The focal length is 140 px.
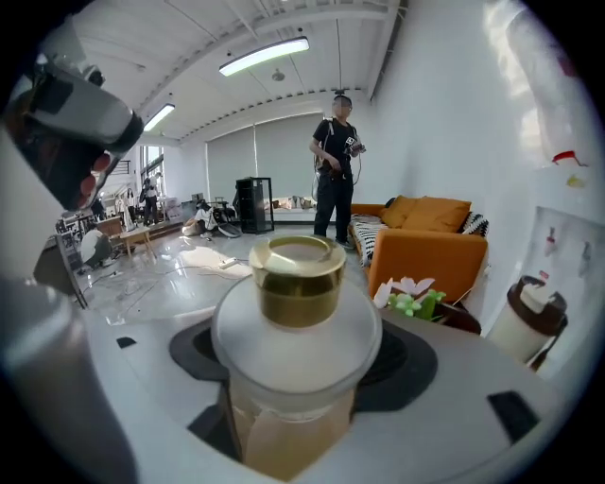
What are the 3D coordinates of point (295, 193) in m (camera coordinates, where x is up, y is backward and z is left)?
(1.039, -3.210, 0.157)

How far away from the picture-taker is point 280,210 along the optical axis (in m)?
3.382

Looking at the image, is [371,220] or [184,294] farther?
[371,220]

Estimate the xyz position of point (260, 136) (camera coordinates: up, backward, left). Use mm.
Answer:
(2503, -3002, 1028)

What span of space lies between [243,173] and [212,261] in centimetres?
267.9

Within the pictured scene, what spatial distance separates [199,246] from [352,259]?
2.382 metres

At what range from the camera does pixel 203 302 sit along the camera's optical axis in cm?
91.7

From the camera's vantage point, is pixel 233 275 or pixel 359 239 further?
pixel 233 275

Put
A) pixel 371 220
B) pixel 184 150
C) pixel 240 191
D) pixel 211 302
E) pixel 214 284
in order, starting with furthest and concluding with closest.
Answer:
pixel 184 150 → pixel 240 191 → pixel 371 220 → pixel 214 284 → pixel 211 302

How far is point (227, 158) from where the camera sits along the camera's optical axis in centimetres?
334.1

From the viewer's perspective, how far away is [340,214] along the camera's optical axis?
1672 mm

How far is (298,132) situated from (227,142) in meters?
2.025

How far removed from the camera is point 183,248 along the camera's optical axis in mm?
2047

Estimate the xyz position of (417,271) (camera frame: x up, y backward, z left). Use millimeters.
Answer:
(-167, -581, -568)

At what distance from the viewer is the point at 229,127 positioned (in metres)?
2.966

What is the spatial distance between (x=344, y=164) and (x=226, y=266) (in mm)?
1701

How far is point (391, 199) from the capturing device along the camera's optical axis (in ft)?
6.192

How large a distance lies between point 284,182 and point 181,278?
108.90 inches

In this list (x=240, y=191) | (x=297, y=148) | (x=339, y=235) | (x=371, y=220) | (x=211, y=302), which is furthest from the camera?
(x=297, y=148)

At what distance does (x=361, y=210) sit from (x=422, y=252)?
1645 millimetres

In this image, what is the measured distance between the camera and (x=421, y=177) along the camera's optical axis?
1.125m

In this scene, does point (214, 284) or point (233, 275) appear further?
point (233, 275)

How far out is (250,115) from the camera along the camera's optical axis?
107.53 inches
